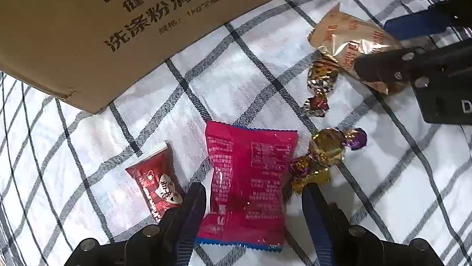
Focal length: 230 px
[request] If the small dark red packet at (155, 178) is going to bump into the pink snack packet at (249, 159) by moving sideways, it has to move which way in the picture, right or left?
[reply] Right.
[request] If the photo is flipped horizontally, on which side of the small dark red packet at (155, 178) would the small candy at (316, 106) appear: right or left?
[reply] Left.
